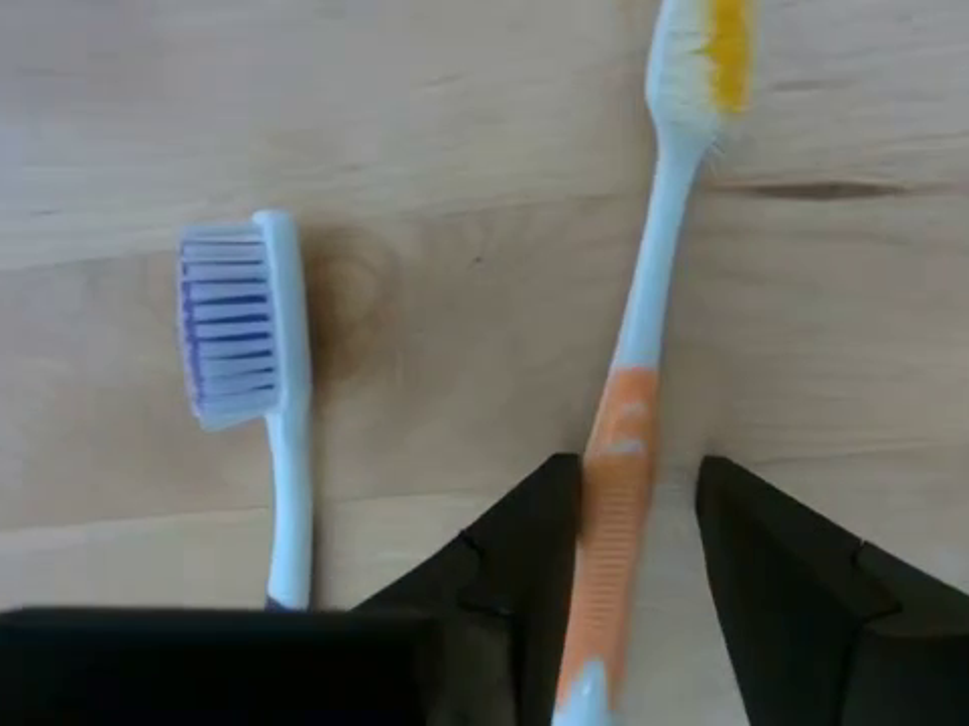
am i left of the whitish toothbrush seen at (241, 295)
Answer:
no
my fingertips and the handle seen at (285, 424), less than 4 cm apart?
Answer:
no
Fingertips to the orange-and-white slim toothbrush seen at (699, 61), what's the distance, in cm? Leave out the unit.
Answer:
6.5
